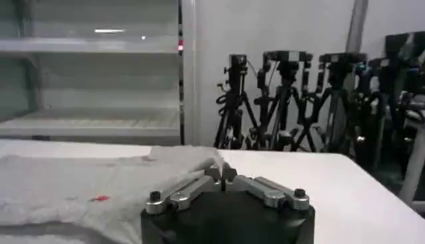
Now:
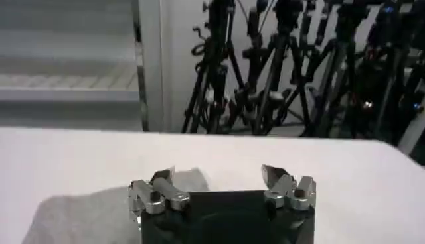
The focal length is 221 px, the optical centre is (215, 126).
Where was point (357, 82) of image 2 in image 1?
[352, 121]
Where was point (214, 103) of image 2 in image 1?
[233, 138]
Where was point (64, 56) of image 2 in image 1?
[123, 106]
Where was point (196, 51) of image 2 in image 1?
[220, 100]
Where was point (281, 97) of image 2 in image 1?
[290, 135]
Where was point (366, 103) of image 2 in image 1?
[359, 137]
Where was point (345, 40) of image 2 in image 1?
[337, 88]
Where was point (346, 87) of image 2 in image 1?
[344, 126]
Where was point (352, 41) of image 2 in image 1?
[343, 89]
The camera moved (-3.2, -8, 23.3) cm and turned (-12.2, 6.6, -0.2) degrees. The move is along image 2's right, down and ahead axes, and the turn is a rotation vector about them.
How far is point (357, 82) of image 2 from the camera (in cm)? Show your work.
Same point in image 1: (352, 121)
Lens distortion: small
With the camera's turn undone = (352, 121) rotated by (12.2, -6.6, 0.2) degrees = (322, 75)
Disparity in x = 322 - 357 = -35 px
Pixels from centre = 322 - 215 = 107 px
Depth = (focal length * move right - pixels from centre * move ahead) / disparity = (221 * (-3.2) - 107 * 23.3) / (-35) = (-707.2 - 2493.1) / (-35) = -3200.3 / (-35) = 91.4 cm
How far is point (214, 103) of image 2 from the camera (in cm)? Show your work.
Same point in image 1: (233, 138)
Lens distortion: small
With the camera's turn undone = (233, 138) rotated by (12.2, -6.6, 0.2) degrees = (208, 91)
Disparity in y = 91 - 103 = -12 px
Pixels from centre = 91 - 126 = -35 px
Depth = (focal length * move down - pixels from centre * move ahead) / disparity = (221 * (-8) - (-35) * 23.3) / (-12) = (-1768 - (-815.5)) / (-12) = -952.5 / (-12) = 79.4 cm
